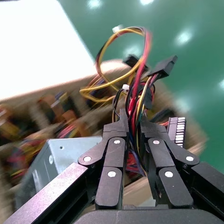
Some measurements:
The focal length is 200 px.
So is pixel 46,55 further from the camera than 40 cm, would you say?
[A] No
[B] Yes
B
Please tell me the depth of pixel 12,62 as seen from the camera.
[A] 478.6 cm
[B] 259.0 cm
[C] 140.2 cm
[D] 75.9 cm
D
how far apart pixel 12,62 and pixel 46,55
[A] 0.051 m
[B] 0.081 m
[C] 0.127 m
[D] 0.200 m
C
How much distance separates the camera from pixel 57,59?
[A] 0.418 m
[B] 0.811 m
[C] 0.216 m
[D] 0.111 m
B
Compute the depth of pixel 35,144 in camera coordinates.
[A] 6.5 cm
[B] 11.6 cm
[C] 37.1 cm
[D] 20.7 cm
C
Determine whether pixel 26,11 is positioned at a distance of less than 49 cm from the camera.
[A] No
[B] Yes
A
